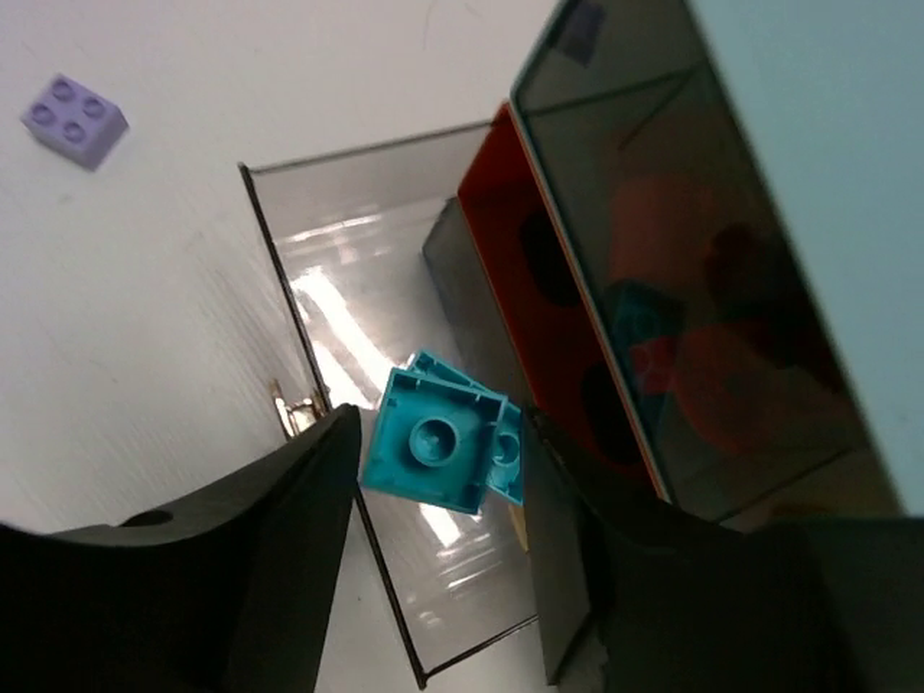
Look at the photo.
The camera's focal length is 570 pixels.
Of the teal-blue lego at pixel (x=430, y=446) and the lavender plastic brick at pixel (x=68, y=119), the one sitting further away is the lavender plastic brick.
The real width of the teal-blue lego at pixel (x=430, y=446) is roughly 4.1cm.
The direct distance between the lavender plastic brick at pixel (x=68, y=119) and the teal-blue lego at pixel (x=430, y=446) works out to 25.0cm.
